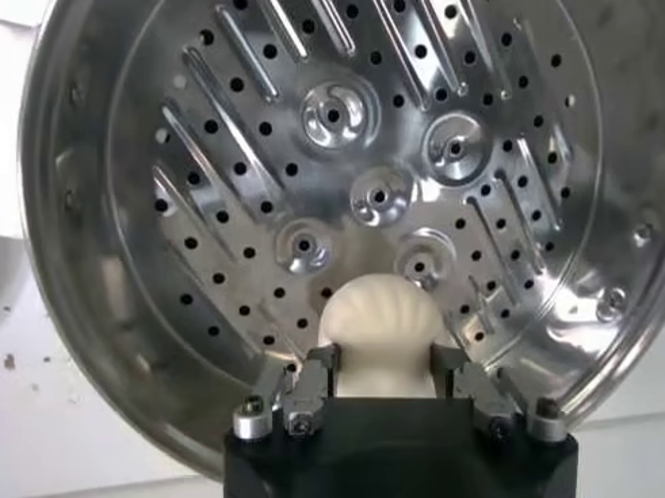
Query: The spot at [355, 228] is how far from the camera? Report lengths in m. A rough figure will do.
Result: 0.26 meters
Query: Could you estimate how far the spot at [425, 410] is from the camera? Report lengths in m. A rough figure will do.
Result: 0.16 meters
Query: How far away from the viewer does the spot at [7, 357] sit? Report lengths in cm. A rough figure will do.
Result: 41 centimeters
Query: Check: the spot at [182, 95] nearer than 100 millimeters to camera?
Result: No
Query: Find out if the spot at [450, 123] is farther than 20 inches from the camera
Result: No
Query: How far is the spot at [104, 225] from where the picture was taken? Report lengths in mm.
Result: 216 millimeters
